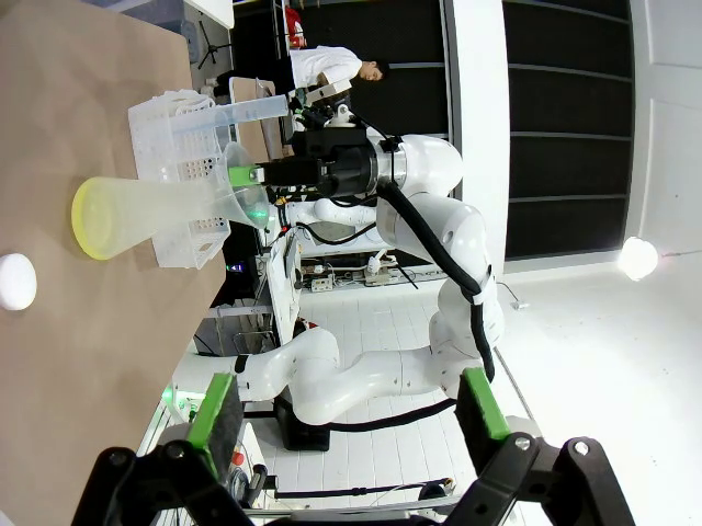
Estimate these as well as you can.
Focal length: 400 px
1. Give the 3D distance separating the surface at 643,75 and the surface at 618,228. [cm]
233.7
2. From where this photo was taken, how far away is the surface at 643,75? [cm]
382.8
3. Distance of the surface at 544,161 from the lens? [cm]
456.6
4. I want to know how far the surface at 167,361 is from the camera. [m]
0.598
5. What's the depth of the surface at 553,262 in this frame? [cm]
514.0
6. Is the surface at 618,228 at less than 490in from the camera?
yes
